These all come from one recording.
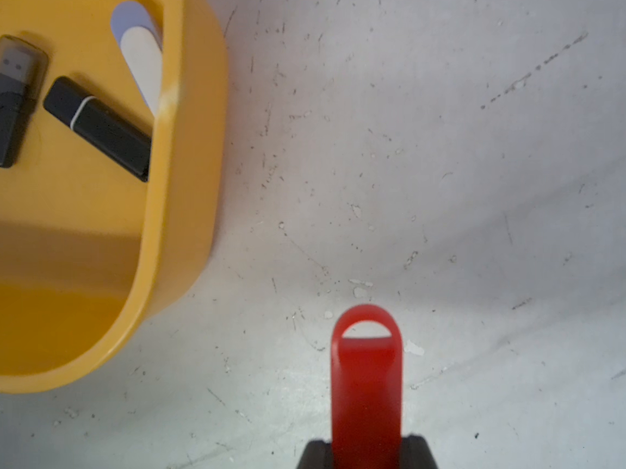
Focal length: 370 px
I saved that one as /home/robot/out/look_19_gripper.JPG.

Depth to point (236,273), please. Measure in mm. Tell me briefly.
Around 184 millimetres.
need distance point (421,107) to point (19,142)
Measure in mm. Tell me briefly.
It's about 190 millimetres.
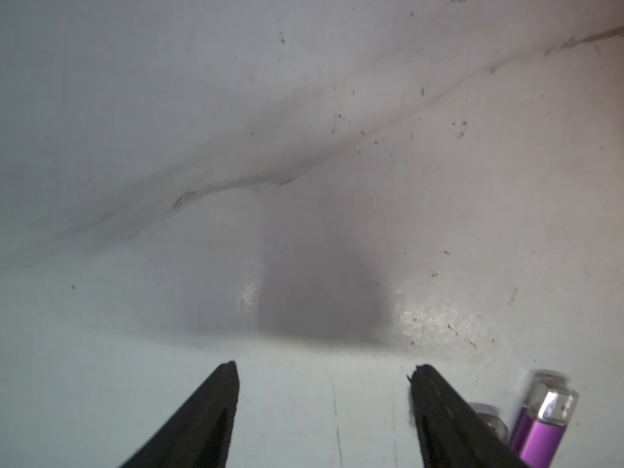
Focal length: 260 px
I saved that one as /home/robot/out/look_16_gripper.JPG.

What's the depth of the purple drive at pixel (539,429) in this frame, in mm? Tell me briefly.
Approximately 112 millimetres.
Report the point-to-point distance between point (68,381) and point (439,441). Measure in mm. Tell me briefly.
About 161 millimetres apart.
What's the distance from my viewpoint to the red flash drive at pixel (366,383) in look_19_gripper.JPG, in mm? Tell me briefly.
That's 78 millimetres.
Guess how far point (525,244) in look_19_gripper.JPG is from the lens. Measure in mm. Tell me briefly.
158 millimetres from the camera.
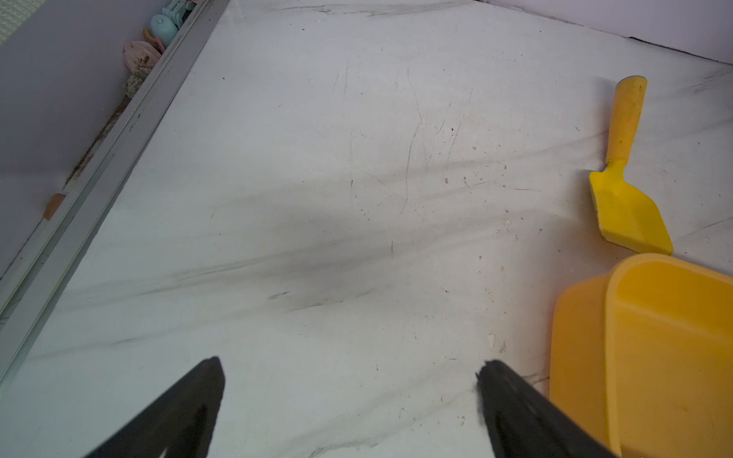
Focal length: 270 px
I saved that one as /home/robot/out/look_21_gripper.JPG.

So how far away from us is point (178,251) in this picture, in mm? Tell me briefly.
224 millimetres from the camera.
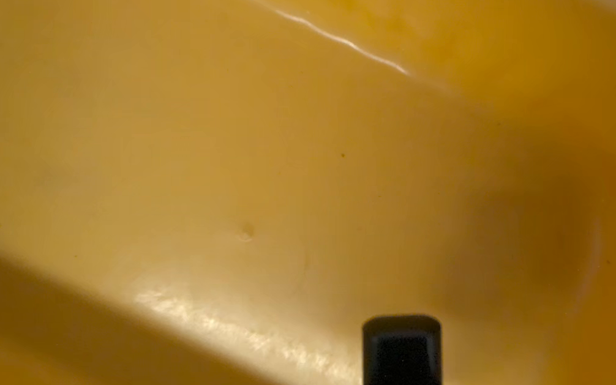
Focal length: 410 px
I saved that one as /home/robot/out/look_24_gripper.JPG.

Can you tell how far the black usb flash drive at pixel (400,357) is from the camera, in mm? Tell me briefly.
Estimated at 79 millimetres.
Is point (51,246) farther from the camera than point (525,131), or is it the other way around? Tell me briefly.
Point (51,246) is further.
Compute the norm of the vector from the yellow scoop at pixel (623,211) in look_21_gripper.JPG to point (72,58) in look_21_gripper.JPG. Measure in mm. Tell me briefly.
My estimate is 574 millimetres.
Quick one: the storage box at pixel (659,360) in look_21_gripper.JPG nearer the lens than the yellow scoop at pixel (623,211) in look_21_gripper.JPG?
yep
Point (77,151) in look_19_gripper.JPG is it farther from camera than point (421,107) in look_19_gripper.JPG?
yep
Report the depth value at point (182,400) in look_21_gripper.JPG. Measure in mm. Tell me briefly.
Roughly 73 millimetres from the viewpoint.
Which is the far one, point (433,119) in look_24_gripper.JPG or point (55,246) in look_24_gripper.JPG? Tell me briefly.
Point (55,246) in look_24_gripper.JPG lies farther out.
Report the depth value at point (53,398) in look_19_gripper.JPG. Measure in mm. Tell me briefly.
Roughly 204 millimetres from the viewpoint.
